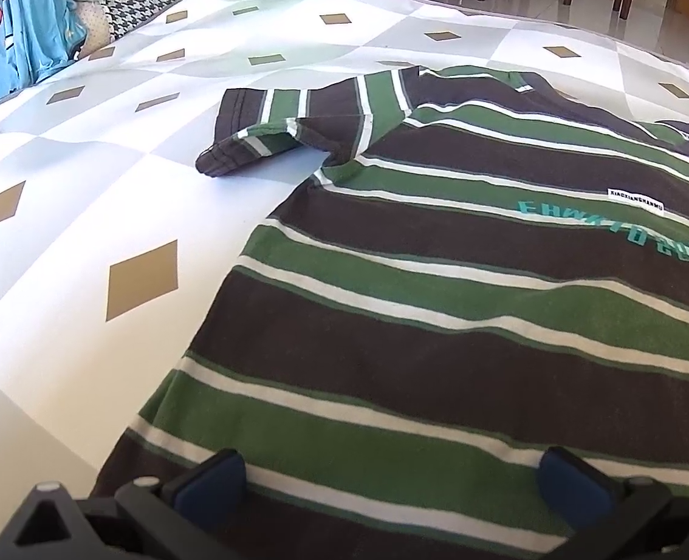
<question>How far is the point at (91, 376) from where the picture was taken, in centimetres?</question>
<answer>Somewhere near 19.0 cm.</answer>
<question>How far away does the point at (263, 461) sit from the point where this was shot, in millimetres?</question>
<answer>Depth: 149 mm.</answer>
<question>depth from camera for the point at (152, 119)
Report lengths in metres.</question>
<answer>I'd say 0.359 m.</answer>
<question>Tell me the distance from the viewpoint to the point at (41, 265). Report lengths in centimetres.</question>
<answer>Approximately 24.0 cm.</answer>
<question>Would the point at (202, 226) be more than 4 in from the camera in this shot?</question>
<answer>Yes.</answer>
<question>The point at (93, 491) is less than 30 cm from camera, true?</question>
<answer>Yes.</answer>
